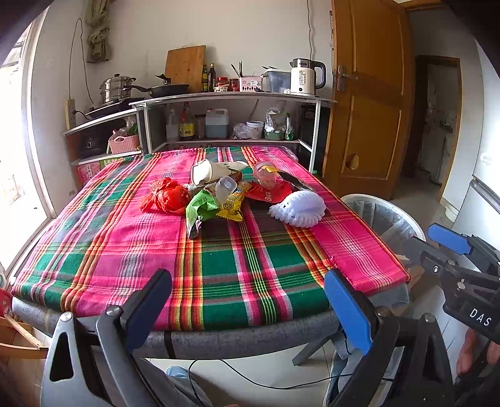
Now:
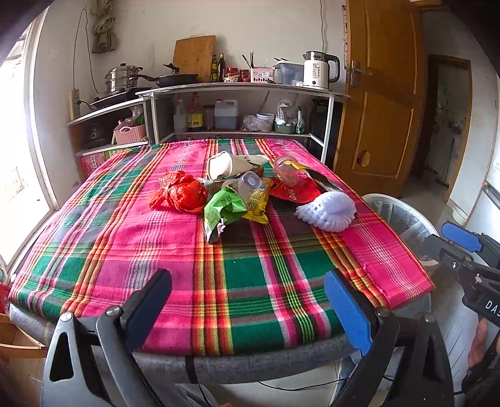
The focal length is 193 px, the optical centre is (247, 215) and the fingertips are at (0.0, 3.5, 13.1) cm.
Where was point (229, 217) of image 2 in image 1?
[205, 215]
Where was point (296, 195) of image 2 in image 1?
[272, 197]
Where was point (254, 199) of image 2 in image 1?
[230, 200]
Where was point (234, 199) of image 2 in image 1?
[209, 200]
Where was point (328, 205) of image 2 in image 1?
[296, 203]
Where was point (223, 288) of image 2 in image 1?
[200, 275]
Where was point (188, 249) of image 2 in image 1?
[172, 244]
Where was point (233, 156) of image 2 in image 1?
[214, 163]
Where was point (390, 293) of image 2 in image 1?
[357, 281]
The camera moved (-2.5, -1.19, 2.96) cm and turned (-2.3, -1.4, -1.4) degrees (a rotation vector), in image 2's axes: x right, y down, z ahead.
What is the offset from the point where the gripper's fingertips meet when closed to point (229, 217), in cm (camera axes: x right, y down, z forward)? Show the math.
Same point in image 1: (205, 215)
Lens distortion: small
Corrected for the turn = (205, 215) rotated by (2.3, 1.4, 1.4) degrees = (210, 206)
Shift in x = 210 - 229 = -19 px
Pixels from centre = 210 - 247 = -37 px
Depth = (focal length * move right - pixels from centre * move ahead) / shift = (193 * (-2.5) - (-37) * 2.96) / (-19) = (-482.5 - (-109.52)) / (-19) = -372.98 / (-19) = 19.6 cm
Right of the camera = (x - centre x) * depth / focal length = (229 - 247) * 19.6 / 193 = -1.8 cm
Down from the camera = (y - centre y) * depth / focal length = (217 - 215) * 19.6 / 193 = 0.2 cm
Offset = (right, down, depth) - fingertips = (-1.8, 0.2, 19.6) - (0.0, 3.5, 13.1) = (-1.8, -3.3, 6.5) cm
Would closing now pinch that exact spot? no
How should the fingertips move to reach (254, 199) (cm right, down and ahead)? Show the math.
Same point in image 1: (230, 200)
Lens distortion: small
Corrected for the turn = (230, 200) rotated by (2.3, 1.4, 1.4) degrees = (235, 192)
Shift in x = 235 - 254 = -19 px
Pixels from centre = 235 - 247 = -12 px
Depth = (focal length * move right - pixels from centre * move ahead) / shift = (193 * (-2.5) - (-12) * 2.96) / (-19) = (-482.5 - (-35.52)) / (-19) = -446.98 / (-19) = 23.5 cm
Right of the camera = (x - centre x) * depth / focal length = (254 - 247) * 23.5 / 193 = 0.9 cm
Down from the camera = (y - centre y) * depth / focal length = (199 - 215) * 23.5 / 193 = -1.9 cm
Offset = (right, down, depth) - fingertips = (0.9, -1.9, 23.5) - (0.0, 3.5, 13.1) = (0.9, -5.4, 10.4) cm
Would closing now pinch that exact spot? no
